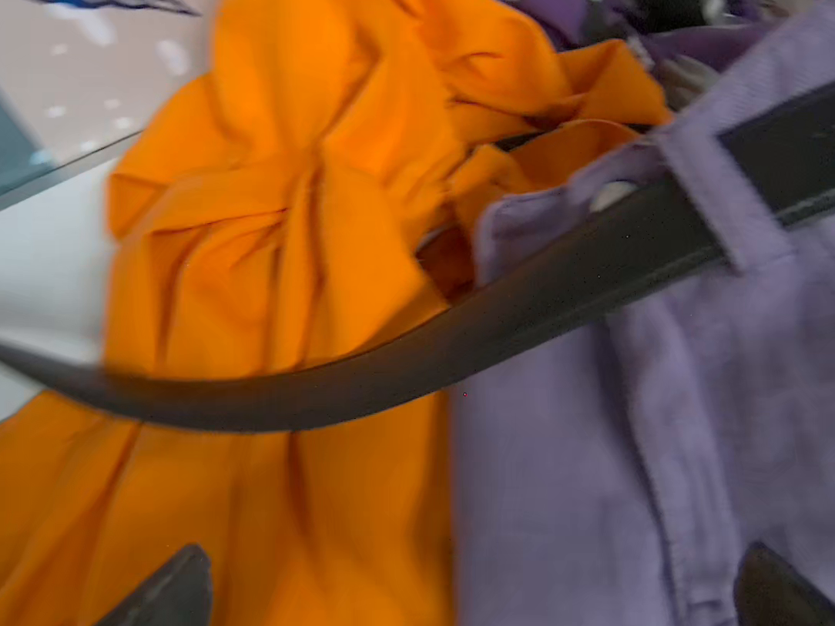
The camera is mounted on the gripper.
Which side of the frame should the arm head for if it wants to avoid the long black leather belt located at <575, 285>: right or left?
left
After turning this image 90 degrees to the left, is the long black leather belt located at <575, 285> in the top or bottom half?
top
